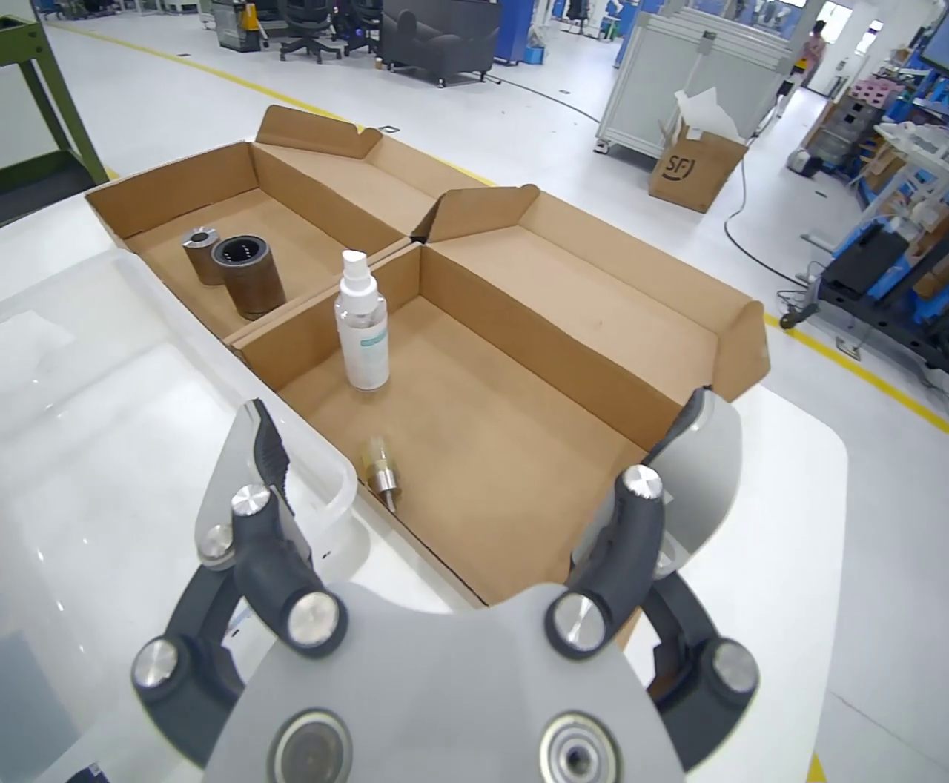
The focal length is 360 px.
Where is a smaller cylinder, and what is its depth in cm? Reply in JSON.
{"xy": [200, 253], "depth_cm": 35.8}
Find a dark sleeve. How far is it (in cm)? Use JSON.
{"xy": [248, 273], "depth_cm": 32.5}
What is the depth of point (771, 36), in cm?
158.5
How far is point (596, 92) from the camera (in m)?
3.52
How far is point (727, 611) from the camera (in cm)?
26.1
